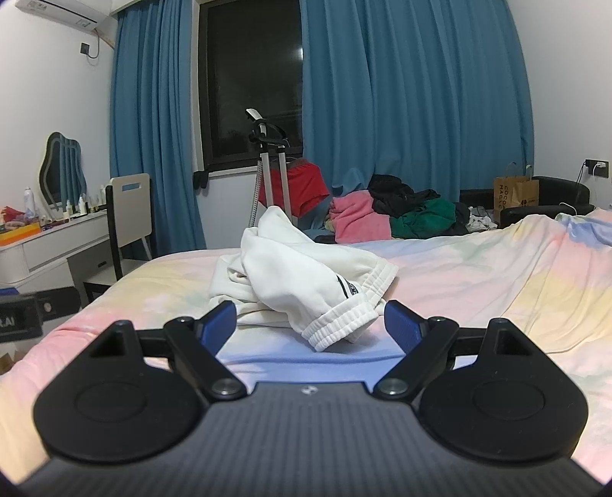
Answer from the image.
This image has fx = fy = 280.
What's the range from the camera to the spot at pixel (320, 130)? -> From the lens, the spot at pixel (320, 130) is about 1.65 metres away.
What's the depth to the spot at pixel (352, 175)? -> The camera depth at the spot at pixel (352, 175) is 1.69 metres.
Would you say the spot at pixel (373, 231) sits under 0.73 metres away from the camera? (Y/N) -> N
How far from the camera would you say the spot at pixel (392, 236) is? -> The camera depth at the spot at pixel (392, 236) is 1.30 metres.
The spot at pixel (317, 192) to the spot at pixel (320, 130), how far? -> Measured point to point, the spot at pixel (317, 192) and the spot at pixel (320, 130) are 0.47 metres apart.
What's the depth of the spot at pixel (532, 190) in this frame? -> The distance between the camera and the spot at pixel (532, 190) comes out to 1.26 metres.
